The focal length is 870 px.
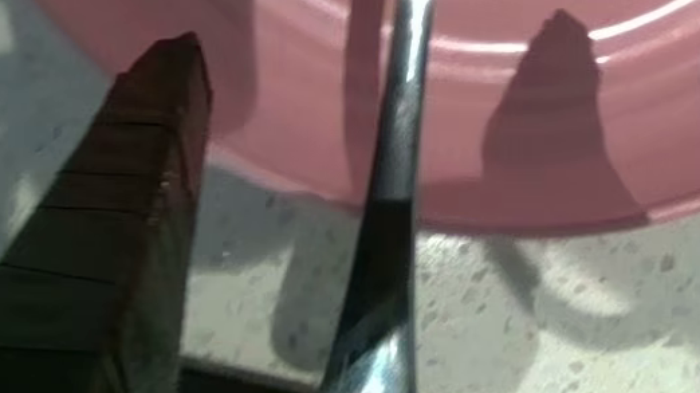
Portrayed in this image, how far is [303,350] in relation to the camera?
0.186m

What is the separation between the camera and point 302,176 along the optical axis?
144 mm

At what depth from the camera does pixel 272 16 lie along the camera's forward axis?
0.150 metres

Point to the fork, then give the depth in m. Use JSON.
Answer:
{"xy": [412, 15], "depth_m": 0.142}

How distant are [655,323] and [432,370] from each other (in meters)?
0.048

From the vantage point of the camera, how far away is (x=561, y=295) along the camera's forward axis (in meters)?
0.182

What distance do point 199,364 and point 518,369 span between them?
6.7 cm

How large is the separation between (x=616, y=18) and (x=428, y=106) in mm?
37

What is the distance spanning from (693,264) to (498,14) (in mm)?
70

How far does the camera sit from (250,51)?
148mm

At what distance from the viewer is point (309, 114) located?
0.149 metres

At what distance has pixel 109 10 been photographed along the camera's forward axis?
13.9 centimetres

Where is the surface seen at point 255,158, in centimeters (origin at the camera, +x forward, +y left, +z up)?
(14.4, 1.5, 0.6)

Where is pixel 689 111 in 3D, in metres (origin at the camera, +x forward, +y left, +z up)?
(0.150, -0.059, 0.015)

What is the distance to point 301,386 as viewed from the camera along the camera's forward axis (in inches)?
7.43
